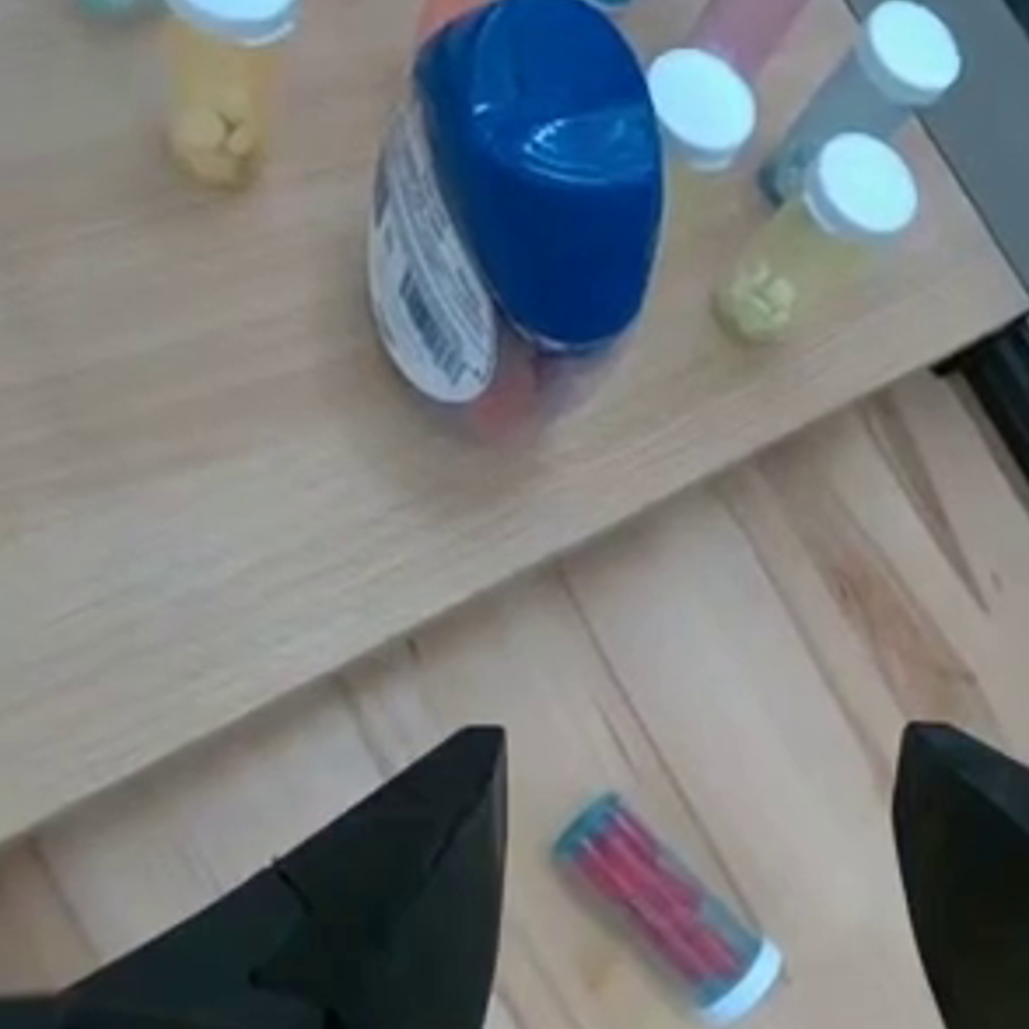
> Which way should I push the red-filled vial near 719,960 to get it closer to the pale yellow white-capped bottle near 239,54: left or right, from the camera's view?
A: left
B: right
A
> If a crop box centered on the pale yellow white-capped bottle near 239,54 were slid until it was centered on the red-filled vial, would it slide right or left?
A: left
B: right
B
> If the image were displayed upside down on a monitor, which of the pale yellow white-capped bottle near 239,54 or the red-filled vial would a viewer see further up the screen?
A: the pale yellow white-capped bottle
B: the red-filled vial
B
